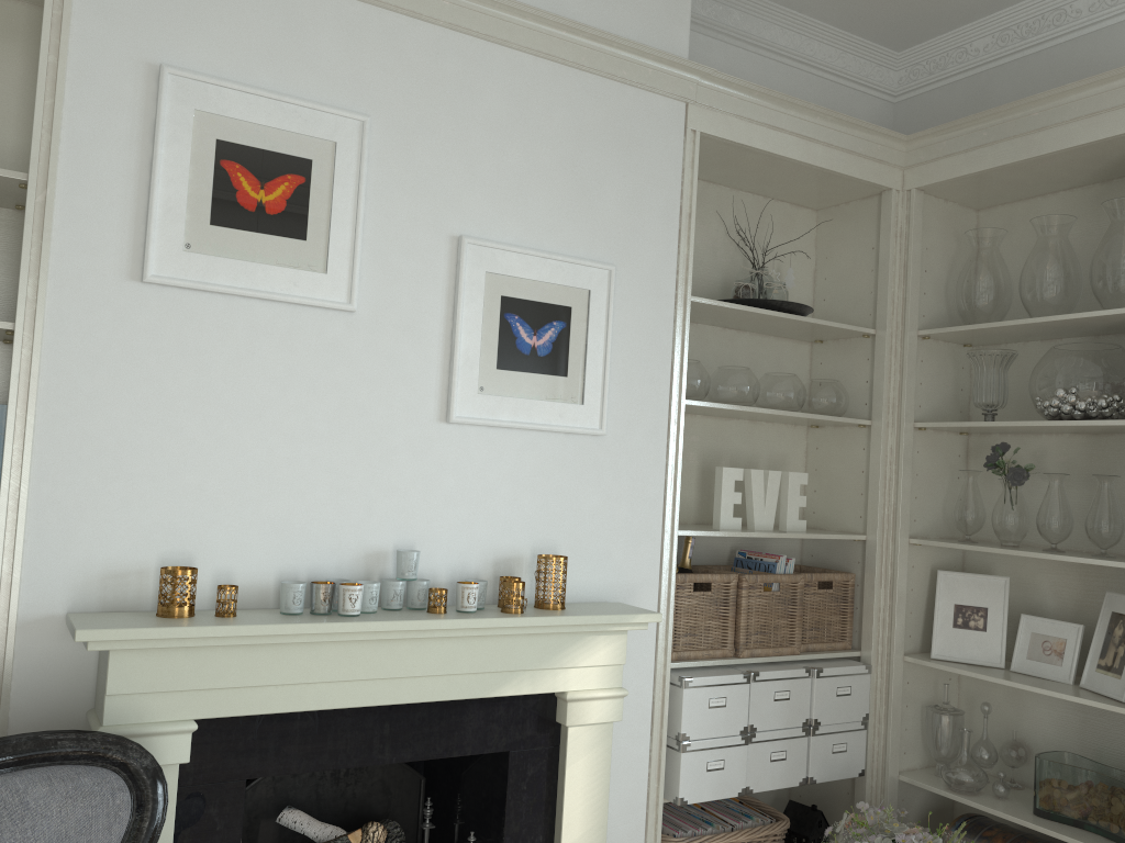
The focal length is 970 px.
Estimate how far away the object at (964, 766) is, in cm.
324.0
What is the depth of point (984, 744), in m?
3.314
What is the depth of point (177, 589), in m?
2.098
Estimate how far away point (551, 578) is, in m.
2.575
